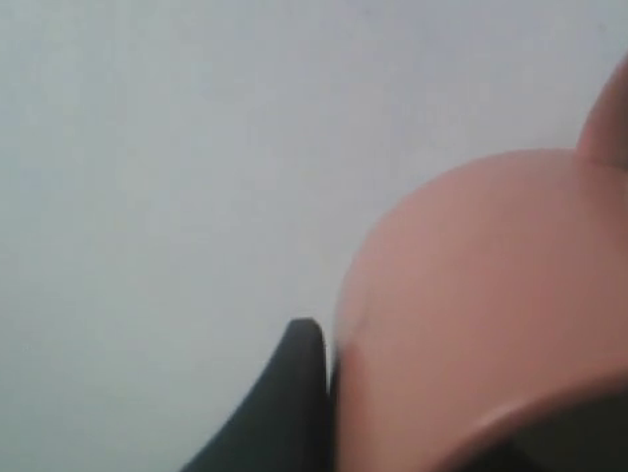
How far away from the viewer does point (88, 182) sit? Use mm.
181
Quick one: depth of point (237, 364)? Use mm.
187
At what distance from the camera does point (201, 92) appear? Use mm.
176
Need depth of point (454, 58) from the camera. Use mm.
172
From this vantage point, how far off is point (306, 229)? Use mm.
180
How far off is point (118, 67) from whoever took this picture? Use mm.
176
